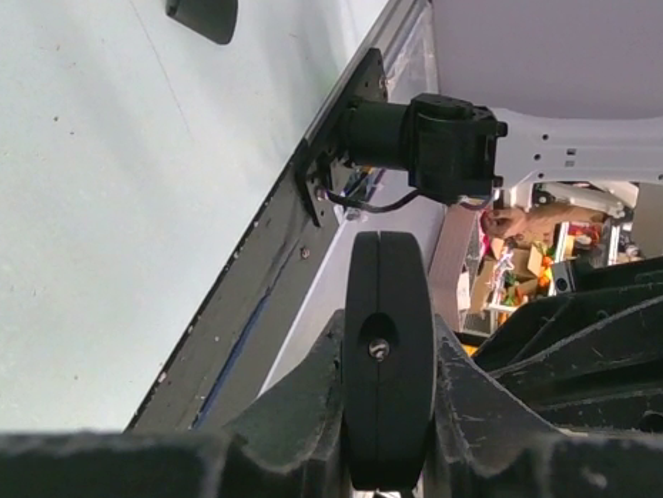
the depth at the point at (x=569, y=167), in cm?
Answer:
51.6 cm
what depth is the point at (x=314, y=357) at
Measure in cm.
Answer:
10.9 cm
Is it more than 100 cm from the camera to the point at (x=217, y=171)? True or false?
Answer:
false
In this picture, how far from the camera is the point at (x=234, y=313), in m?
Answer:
0.469 m
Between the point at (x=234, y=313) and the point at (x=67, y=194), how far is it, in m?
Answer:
0.181 m
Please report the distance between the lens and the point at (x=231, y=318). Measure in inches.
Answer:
18.4 in
